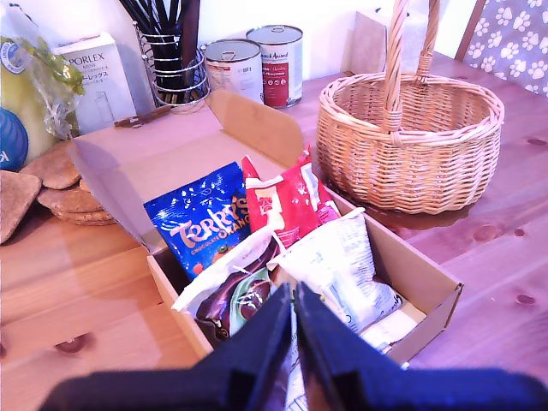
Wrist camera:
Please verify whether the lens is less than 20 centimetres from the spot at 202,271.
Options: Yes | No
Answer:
No
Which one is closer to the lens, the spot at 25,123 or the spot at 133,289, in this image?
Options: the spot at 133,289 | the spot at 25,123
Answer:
the spot at 133,289
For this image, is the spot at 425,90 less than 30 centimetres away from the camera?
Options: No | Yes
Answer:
No
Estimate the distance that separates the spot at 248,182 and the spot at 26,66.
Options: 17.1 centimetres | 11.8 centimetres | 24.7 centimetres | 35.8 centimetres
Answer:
35.8 centimetres
